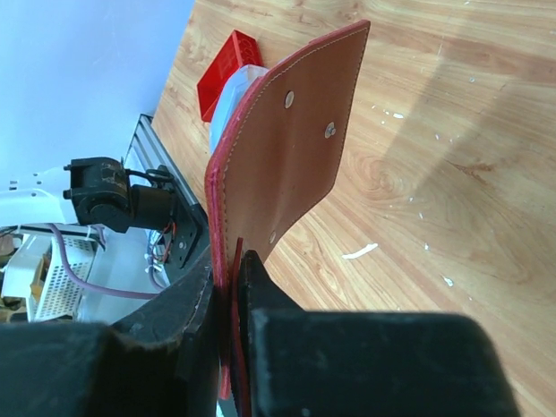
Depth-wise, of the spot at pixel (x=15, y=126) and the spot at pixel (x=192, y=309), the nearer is the spot at pixel (x=192, y=309).
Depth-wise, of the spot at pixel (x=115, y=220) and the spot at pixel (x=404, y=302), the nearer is the spot at pixel (x=404, y=302).
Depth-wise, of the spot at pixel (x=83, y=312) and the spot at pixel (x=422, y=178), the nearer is the spot at pixel (x=422, y=178).
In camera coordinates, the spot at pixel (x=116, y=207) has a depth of 48 centimeters.
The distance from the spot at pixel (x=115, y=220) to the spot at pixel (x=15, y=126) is 37 centimeters.
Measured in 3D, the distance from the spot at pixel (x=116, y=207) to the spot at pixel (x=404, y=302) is 37 centimeters.
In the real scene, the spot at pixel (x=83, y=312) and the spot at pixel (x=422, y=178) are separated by 90 centimeters, point to point.
